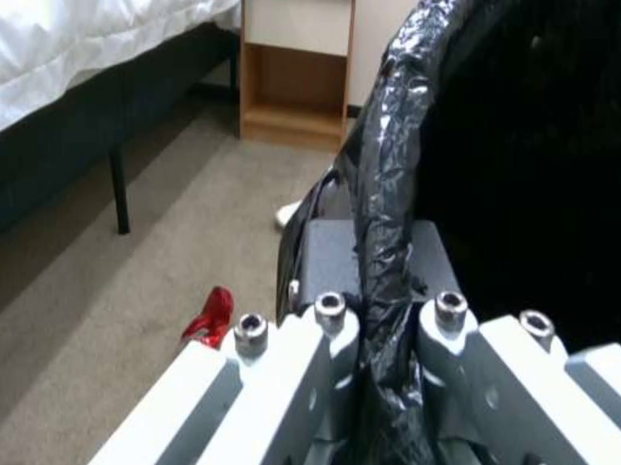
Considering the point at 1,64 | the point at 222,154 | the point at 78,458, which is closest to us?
the point at 1,64

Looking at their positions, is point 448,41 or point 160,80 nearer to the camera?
point 448,41

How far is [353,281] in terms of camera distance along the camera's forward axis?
0.097m

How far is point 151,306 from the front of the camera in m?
0.812

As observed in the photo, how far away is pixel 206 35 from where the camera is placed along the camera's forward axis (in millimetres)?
1306

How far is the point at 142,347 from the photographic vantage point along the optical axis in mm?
736

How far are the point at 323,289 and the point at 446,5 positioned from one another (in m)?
0.071

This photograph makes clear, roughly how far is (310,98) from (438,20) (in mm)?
1650

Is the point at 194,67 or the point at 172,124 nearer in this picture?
the point at 194,67

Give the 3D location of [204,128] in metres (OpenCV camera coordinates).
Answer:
(-0.409, -0.303, 1.537)

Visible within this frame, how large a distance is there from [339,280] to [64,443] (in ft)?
2.151

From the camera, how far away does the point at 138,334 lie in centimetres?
75.7

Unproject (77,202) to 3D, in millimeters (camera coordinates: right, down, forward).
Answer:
(-618, -61, 1065)

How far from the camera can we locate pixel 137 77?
35.95 inches

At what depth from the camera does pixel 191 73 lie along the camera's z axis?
122.7 centimetres

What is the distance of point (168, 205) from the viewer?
1101mm

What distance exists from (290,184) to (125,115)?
0.520 meters

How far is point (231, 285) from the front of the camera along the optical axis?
0.884 metres

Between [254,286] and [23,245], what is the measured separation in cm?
52.6

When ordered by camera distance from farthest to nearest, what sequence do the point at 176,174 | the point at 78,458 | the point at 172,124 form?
the point at 172,124
the point at 176,174
the point at 78,458

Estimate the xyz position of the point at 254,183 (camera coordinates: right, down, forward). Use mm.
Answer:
(-174, -116, 1248)

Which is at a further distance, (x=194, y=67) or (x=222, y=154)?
(x=222, y=154)

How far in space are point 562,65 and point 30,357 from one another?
824mm
